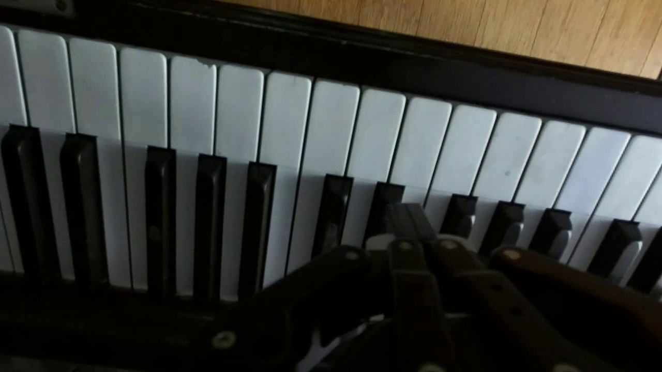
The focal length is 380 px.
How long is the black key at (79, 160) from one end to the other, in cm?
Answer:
9.3 cm
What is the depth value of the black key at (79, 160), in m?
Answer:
0.195 m
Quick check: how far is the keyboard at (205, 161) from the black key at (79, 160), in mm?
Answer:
64 mm
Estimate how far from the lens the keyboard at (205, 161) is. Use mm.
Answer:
198 mm
